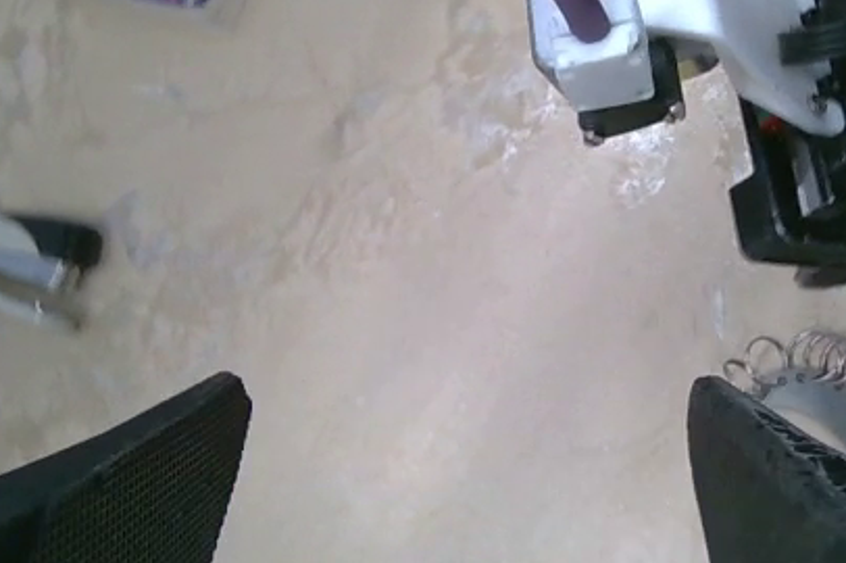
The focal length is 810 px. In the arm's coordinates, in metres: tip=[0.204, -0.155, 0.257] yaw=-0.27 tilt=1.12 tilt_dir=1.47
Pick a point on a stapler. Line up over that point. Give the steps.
Stapler: at (23, 265)
Where the gripper would land: (660, 444)
Offset right in the image: about -0.363 m
Offset up in the image: about 0.104 m
Image right, in the arm's axes = (cos(yaw), sin(yaw)) = (cos(-0.27), sin(-0.27)) = (0.964, -0.267)
Image up, in the arm's axes = (-sin(yaw), cos(yaw)) = (0.267, 0.964)
Move = offset right * image right + offset up * image up = -0.363 * (0.964, -0.267) + 0.104 * (0.267, 0.964) = (-0.322, 0.197) m
New position = tip + move = (0.204, -0.155) + (-0.322, 0.197) = (-0.118, 0.042) m
Distance to move = sqrt((-0.322)^2 + 0.197^2) = 0.377 m
Already lined up (within 0.02 m)? 0.377 >= 0.02, so no
